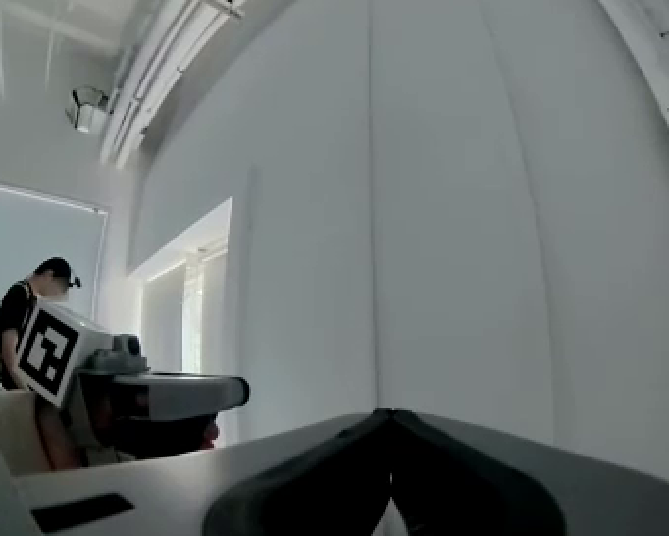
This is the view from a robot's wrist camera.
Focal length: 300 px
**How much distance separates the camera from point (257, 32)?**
1.31 m

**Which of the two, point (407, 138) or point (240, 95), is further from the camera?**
point (240, 95)

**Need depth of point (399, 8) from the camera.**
0.63 m

